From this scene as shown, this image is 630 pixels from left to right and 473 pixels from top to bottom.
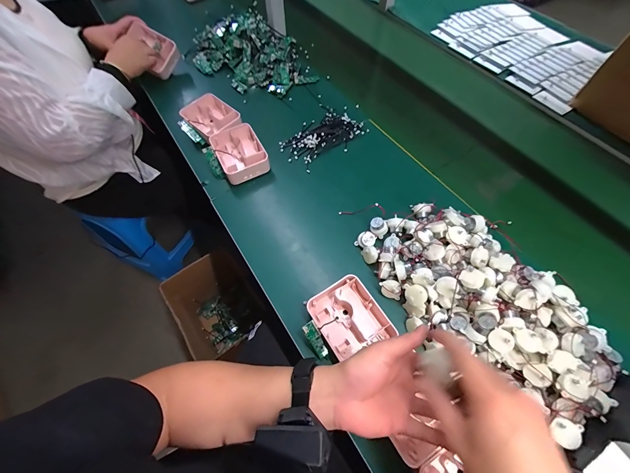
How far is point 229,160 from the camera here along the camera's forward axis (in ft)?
2.080

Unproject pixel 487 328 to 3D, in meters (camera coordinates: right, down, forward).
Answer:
(0.256, 0.137, 0.407)

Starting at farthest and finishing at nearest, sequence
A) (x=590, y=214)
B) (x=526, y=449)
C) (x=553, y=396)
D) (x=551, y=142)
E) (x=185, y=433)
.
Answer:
(x=551, y=142) > (x=590, y=214) > (x=553, y=396) > (x=185, y=433) > (x=526, y=449)

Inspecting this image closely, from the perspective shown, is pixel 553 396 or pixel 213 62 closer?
pixel 553 396

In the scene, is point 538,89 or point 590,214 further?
point 538,89

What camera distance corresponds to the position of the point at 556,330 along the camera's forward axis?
16.41 inches

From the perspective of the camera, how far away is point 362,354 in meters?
0.299

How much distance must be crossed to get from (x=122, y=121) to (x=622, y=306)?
42.70 inches

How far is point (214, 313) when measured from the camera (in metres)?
1.150

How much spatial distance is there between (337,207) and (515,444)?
43.7 cm

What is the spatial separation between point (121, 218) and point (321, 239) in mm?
782

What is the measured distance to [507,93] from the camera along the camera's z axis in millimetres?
746

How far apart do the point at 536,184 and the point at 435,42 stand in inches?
22.14

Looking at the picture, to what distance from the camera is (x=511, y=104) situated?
2.420 feet

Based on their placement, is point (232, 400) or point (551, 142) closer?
point (232, 400)

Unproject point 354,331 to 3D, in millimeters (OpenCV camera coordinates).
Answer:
(67, 159, 459)

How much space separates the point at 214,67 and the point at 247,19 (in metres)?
0.154

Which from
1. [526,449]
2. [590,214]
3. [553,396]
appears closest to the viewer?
[526,449]

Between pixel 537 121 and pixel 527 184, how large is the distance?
0.851 feet

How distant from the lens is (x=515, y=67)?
75.8cm

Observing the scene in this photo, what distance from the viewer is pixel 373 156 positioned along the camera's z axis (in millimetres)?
647

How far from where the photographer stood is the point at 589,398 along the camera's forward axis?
350 millimetres

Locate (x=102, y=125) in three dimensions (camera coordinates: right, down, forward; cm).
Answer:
(-49.4, -25.8, 63.7)
